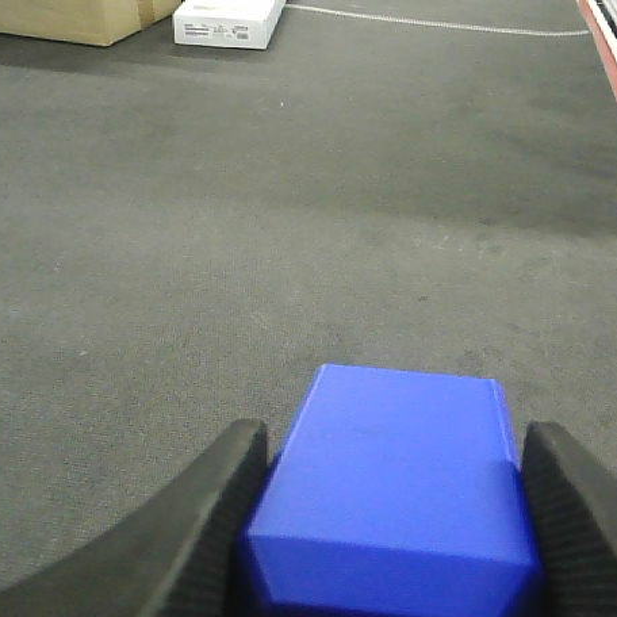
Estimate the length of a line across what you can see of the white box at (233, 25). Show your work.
Actual size: about 15.3 cm
Opposite edges: (173, 25), (275, 25)
Apparent size = 275 - 173 = 102 px
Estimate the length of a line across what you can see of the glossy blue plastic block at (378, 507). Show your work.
Actual size: about 4.1 cm
Opposite edges: (257, 507), (524, 507)
Apparent size = 524 - 257 = 267 px
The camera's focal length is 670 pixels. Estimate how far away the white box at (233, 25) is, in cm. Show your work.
Depth = focal length * actual size / apparent size = 670 * 15.3 / 102 = 100.5 cm
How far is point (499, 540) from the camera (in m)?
0.095
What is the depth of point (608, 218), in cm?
69.1
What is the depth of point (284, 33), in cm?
114.2
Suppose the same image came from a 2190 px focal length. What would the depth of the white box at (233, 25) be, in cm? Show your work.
Depth = focal length * actual size / apparent size = 2190 * 15.3 / 102 = 328.5 cm
